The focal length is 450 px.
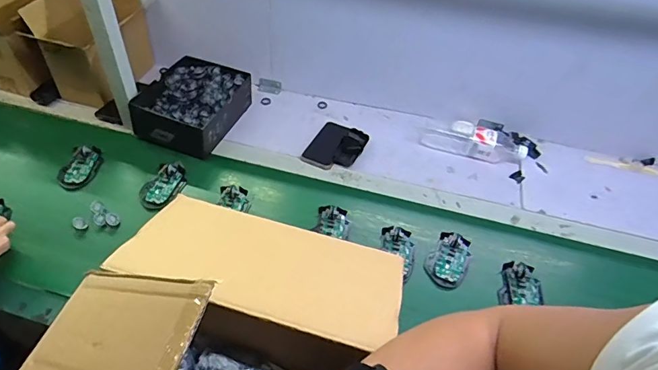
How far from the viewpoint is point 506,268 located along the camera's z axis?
0.817 m

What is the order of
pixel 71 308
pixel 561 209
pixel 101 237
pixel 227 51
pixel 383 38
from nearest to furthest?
pixel 71 308
pixel 101 237
pixel 561 209
pixel 383 38
pixel 227 51

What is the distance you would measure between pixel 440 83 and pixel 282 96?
390 millimetres

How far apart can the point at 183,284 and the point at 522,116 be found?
89.9 centimetres

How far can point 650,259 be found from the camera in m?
0.862

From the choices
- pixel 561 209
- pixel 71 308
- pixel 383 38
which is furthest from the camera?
pixel 383 38

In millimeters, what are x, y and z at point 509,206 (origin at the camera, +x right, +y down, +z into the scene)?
(366, 43, 926)

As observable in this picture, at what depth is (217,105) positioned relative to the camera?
1017mm

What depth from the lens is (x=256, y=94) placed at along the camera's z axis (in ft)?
3.766

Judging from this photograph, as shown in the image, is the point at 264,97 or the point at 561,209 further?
the point at 264,97

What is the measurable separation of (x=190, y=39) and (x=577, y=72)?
2.981 feet

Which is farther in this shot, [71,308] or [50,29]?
[50,29]

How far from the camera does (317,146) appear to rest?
99.5 centimetres

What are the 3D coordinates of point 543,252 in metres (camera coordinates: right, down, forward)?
(0.399, 0.126, 0.852)

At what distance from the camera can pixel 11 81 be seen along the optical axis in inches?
41.04

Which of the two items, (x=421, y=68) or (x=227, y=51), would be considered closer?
(x=421, y=68)

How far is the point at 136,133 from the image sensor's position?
0.978 m

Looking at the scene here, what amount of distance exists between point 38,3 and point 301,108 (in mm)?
636

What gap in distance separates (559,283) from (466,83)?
1.580ft

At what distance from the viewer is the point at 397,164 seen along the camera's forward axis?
1000 mm

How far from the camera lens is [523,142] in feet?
3.396

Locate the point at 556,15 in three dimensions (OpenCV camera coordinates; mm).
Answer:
(425, -318, 860)

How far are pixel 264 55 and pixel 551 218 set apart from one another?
2.566 ft
